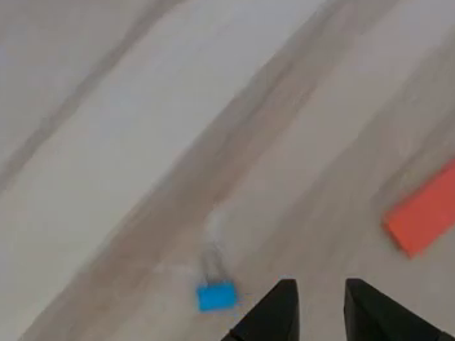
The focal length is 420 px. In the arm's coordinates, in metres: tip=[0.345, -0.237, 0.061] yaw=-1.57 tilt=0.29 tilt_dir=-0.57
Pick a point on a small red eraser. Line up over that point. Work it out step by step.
Small red eraser: pixel (444, 202)
Going straight down, the gripper lands at: (280, 250)
Gap right in the image ≈ 0.068 m
Gap up in the image ≈ 0.019 m
Image right, in the arm's axes = (cos(yaw), sin(yaw)) = (cos(-1.57), sin(-1.57)) = (0.001, -1.000)
Image up, in the arm's axes = (-sin(yaw), cos(yaw)) = (1.000, 0.001)
Move = gap right × image right + gap up × image up = 0.068 × (0.001, -1.000) + 0.019 × (1.000, 0.001) = (0.019, -0.068) m
New position = tip + move = (0.345, -0.237) + (0.019, -0.068) = (0.364, -0.305) m
Distance to move = √(0.019² + (-0.068)²) = 0.071 m
Already lined up (within 0.02 m)? 0.071 ≥ 0.02, so no
